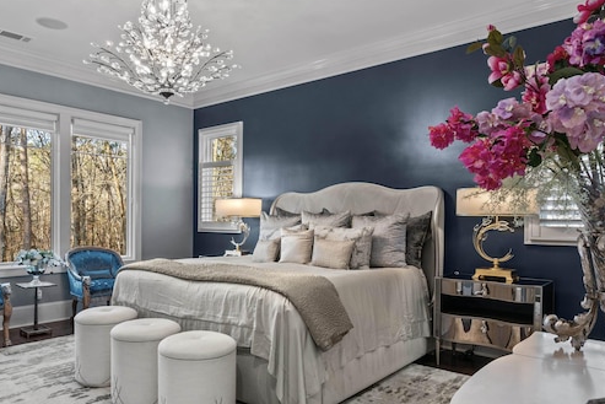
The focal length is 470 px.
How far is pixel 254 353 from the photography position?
276 cm

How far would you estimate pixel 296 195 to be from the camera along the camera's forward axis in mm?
5546

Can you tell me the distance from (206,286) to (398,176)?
2.50m

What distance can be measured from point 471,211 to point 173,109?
4531 mm

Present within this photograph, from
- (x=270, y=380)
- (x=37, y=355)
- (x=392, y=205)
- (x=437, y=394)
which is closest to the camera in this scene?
(x=270, y=380)

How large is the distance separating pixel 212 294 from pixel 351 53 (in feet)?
10.5

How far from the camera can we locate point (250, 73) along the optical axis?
5829 millimetres

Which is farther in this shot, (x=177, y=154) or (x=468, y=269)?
(x=177, y=154)

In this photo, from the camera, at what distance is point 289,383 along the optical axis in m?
2.64

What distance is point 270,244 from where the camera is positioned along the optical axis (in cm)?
460

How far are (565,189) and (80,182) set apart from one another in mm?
5577

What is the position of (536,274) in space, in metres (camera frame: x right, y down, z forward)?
(1.96, 0.61, 4.02)

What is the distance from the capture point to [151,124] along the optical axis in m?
6.38

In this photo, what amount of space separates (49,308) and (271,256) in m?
2.83

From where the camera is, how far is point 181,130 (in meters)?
6.75

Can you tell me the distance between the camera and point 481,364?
13.0 feet

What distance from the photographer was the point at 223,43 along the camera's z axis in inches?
192

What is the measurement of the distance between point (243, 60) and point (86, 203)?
8.71 ft

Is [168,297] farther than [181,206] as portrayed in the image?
No

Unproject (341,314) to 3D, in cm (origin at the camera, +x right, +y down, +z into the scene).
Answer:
(24, 70, 289)

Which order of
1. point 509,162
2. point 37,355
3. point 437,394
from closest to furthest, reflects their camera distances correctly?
point 509,162, point 437,394, point 37,355

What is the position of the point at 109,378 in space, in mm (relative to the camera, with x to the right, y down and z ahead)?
(-1370, 1255, 3184)

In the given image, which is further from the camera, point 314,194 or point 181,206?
point 181,206
